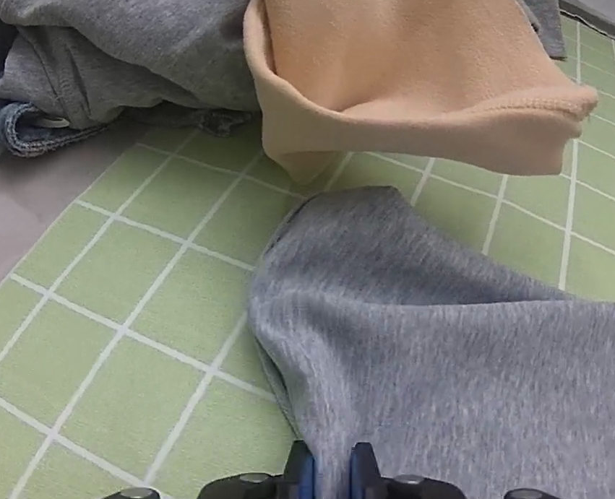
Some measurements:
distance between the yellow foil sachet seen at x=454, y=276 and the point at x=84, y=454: Not in frame.
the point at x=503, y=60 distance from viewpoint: 15 centimeters.
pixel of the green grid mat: x=103, y=323
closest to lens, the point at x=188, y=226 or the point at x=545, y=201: The point at x=188, y=226.
